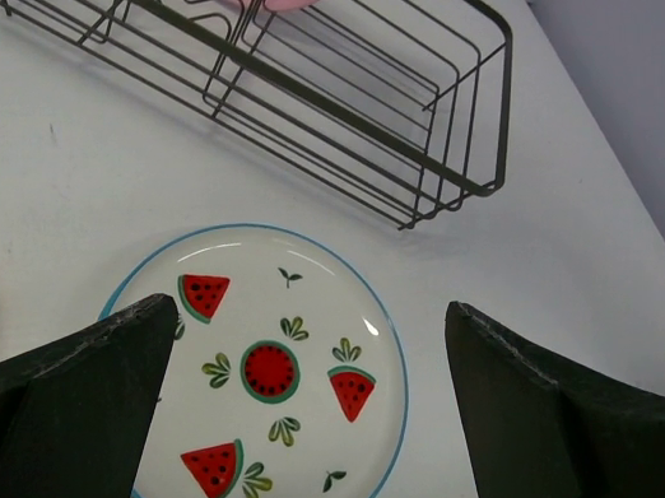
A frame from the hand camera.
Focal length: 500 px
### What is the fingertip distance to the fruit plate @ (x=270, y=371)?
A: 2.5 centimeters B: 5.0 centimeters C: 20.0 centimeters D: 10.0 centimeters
C

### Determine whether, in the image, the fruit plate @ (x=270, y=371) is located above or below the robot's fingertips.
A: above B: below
B

